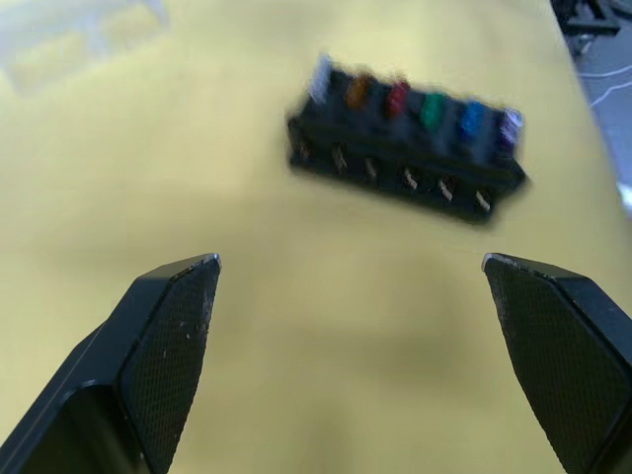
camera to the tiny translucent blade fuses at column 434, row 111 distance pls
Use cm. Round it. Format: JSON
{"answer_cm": 17}
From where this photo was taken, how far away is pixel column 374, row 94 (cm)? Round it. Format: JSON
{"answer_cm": 18}
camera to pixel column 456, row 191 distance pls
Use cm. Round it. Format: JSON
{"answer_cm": 17}
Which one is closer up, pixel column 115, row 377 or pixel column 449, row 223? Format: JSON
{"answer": "pixel column 115, row 377"}
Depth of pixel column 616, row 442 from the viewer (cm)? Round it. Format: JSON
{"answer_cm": 6}
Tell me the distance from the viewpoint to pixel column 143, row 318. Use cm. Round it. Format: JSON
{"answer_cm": 6}
